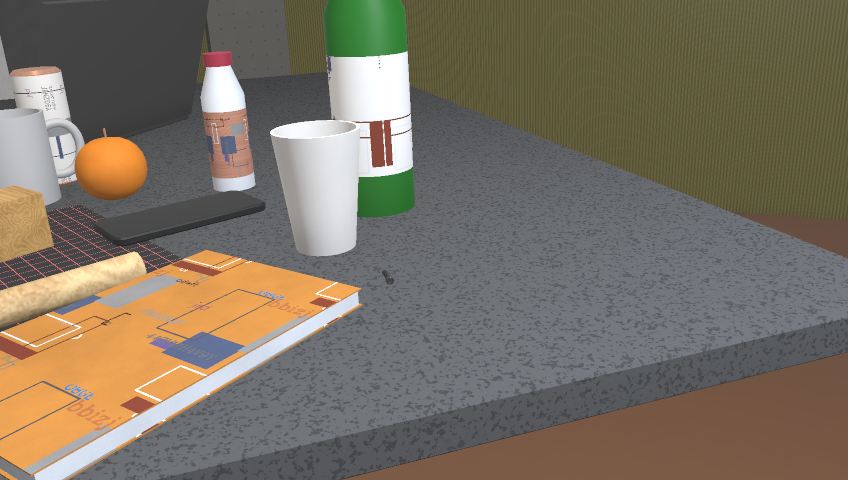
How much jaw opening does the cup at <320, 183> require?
approx. 2.4 inches

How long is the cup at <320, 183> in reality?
approx. 4.6 inches

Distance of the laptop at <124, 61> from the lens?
approx. 41.7 inches

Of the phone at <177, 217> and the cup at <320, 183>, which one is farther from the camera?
the phone

